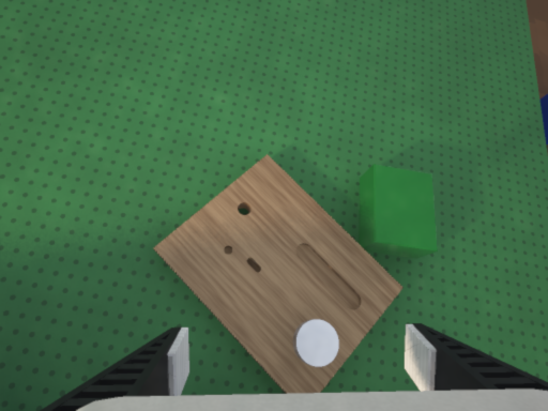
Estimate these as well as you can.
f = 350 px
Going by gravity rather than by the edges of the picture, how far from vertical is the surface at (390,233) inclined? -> Approx. 90 deg
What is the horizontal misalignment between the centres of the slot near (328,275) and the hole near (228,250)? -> Approx. 2.5 in
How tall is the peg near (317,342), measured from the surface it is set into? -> Approx. 0.3 in
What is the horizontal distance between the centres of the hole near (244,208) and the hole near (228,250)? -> Approx. 1.1 in
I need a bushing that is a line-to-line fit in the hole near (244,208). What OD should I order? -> Approx. 0.3 in
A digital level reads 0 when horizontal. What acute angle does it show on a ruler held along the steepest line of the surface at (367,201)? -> Approx. 90 deg
